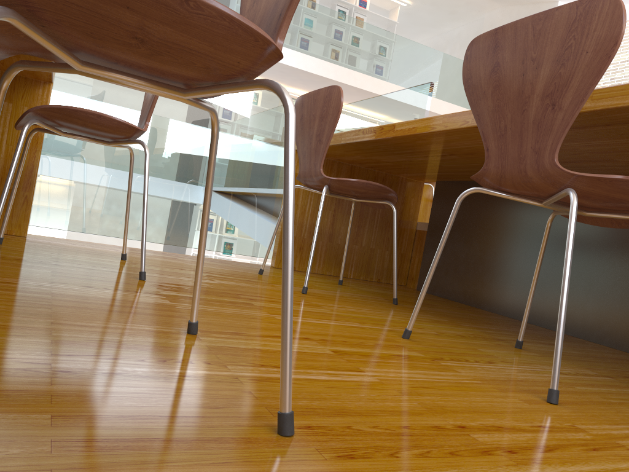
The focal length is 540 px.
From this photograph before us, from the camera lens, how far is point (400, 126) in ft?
5.82

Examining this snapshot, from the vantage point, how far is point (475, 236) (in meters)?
2.42

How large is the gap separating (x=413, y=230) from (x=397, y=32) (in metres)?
8.97

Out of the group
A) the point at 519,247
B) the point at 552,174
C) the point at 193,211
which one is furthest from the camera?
the point at 193,211

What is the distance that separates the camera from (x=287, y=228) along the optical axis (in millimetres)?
569

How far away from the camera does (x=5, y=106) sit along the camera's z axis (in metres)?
1.88

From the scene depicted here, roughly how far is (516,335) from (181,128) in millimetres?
1547

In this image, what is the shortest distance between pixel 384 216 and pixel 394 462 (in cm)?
228

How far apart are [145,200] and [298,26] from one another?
6.69m

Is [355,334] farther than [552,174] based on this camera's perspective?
Yes

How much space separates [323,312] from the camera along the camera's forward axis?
143 centimetres

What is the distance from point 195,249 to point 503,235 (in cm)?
685

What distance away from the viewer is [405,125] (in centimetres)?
175

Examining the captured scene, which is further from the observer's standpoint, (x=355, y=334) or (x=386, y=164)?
(x=386, y=164)

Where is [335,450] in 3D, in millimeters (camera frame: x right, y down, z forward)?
(21, 211, 536)

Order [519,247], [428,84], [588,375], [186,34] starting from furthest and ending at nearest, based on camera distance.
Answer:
[428,84] → [519,247] → [588,375] → [186,34]

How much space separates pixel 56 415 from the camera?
0.50 metres

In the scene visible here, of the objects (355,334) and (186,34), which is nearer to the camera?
(186,34)

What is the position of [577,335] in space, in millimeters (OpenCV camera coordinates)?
(917, 347, 1903)

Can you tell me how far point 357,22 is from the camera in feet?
25.9

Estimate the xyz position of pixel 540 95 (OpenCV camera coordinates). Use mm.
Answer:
(426, -264, 1025)

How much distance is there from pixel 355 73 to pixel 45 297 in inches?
289

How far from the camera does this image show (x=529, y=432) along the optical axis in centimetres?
71
